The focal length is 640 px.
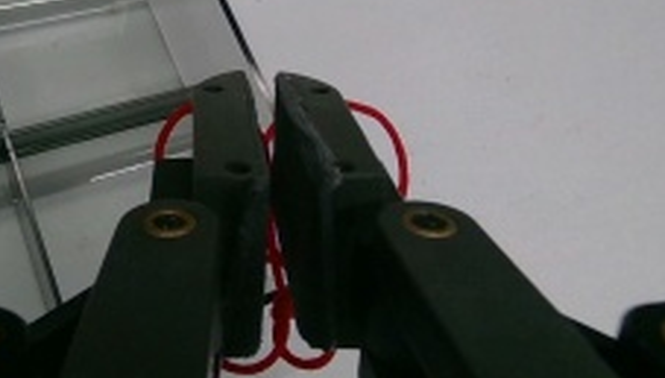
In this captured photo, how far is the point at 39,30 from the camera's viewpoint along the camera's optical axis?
0.593ft

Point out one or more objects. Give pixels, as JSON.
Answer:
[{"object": "thin red looped band", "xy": [385, 133]}]

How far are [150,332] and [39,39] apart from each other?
15.4 cm

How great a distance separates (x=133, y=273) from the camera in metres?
0.064

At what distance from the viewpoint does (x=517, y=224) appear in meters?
0.232

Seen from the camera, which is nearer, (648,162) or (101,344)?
(101,344)

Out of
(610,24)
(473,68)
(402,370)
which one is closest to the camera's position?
(402,370)

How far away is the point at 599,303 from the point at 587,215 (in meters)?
0.031

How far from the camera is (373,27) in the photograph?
235mm

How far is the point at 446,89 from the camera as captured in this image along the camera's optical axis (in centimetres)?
24.0

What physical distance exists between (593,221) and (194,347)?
8.49 inches

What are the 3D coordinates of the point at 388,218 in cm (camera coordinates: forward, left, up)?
(7.9, -0.6, -0.3)

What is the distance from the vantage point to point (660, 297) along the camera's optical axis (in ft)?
0.809

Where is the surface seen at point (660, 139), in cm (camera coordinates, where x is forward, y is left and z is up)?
(27.6, -12.7, 2.1)

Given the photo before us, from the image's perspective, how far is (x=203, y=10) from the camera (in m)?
0.170

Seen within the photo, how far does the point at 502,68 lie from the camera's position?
0.255 metres

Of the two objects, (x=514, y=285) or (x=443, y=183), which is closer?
(x=514, y=285)

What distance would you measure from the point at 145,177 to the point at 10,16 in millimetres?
66
